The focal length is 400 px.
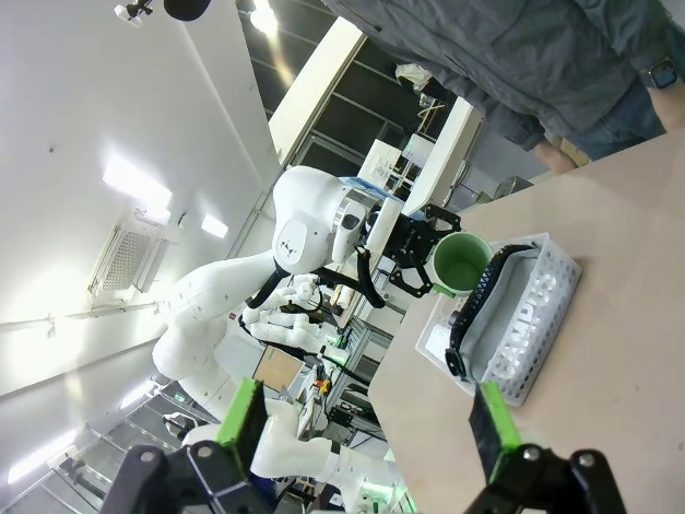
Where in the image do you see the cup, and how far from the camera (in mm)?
(459, 261), 592 mm

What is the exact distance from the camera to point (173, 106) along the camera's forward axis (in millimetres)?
2374

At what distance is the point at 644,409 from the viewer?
24.5 cm

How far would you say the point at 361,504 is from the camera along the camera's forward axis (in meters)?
0.860

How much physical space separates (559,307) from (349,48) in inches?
196.39

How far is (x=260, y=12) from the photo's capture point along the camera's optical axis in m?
3.564

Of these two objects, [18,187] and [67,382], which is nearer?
[18,187]

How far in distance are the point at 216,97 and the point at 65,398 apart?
107.89 inches

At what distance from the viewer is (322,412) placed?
2.380m

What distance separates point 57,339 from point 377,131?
14.807ft

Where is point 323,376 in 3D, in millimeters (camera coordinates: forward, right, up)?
(2516, -123, -788)

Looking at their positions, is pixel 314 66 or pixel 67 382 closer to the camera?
pixel 67 382

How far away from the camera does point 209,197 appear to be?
373.3 centimetres

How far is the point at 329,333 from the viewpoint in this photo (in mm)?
2553

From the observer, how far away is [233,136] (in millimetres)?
3547

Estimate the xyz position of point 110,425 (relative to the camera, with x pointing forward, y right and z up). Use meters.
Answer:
(3.430, -2.485, -1.789)

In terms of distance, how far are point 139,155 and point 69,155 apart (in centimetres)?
66.4

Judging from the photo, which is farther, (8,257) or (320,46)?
(320,46)
